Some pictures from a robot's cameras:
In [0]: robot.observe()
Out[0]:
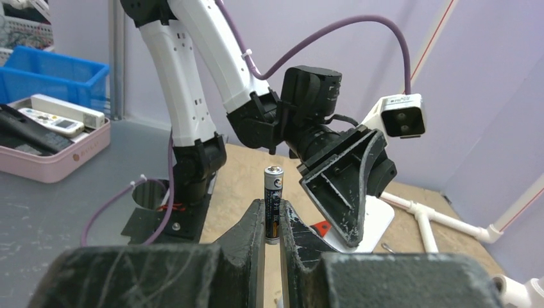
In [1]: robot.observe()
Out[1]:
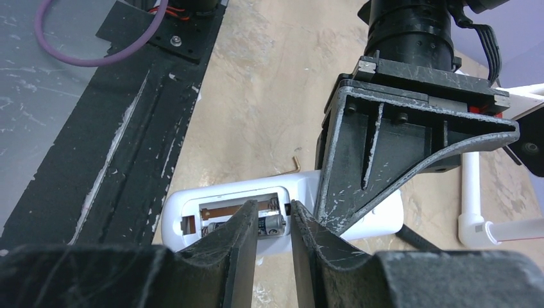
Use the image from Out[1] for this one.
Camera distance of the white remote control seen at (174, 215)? 15.5 cm
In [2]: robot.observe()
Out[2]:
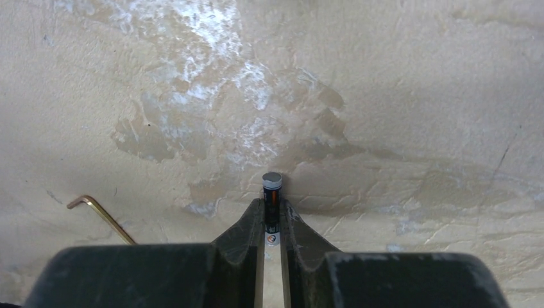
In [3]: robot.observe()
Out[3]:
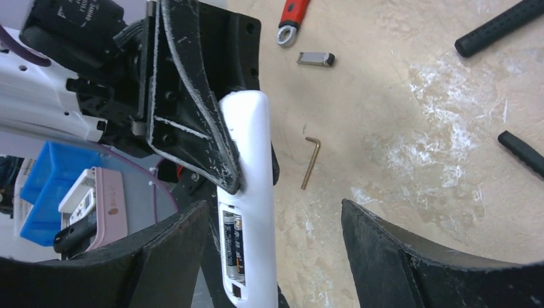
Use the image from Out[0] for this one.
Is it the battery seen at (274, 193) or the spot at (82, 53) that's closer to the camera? the battery seen at (274, 193)
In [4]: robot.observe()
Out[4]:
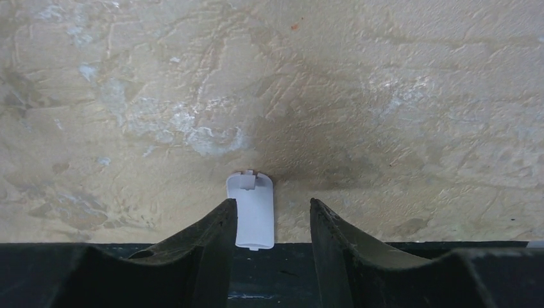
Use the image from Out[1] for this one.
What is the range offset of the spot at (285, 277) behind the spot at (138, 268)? 26.4 cm
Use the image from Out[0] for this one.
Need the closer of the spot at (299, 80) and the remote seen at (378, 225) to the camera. the remote seen at (378, 225)
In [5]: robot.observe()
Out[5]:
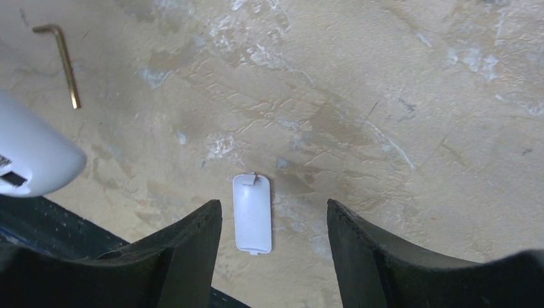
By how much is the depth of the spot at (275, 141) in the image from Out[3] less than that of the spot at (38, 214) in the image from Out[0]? 6.8 cm
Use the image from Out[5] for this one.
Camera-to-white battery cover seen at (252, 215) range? 20.4 cm
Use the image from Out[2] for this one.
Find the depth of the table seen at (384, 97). 11.7 cm
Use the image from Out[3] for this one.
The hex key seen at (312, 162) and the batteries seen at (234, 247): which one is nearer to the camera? the batteries
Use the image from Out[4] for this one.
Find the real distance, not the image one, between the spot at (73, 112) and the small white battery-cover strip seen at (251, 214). 11.5 cm
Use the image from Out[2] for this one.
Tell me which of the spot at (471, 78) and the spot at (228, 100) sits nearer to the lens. the spot at (471, 78)
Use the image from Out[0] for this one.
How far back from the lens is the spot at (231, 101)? 39.2 cm
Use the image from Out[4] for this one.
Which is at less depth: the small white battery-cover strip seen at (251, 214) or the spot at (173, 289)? the spot at (173, 289)
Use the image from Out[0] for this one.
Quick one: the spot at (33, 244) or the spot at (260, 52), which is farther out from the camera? the spot at (260, 52)
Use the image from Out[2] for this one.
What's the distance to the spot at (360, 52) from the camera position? 11.1 cm
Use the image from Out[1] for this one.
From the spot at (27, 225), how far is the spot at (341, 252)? 26.9 cm
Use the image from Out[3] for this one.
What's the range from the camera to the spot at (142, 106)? 19.5 cm
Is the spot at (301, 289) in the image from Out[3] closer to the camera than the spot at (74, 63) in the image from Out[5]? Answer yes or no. no
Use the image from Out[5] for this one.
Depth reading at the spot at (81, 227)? 24.7 cm
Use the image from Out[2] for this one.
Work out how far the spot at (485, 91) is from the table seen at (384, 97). 3.8 cm
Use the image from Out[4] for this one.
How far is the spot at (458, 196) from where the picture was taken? 15.7 cm
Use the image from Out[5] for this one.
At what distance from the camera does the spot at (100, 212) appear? 23.6 cm
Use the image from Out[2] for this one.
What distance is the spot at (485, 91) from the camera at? 10.8 cm
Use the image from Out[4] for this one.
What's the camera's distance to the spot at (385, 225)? 17.3 cm
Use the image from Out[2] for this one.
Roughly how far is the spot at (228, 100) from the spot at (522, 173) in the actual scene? 13.4 cm
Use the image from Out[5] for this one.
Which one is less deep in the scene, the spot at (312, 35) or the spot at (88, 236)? the spot at (312, 35)
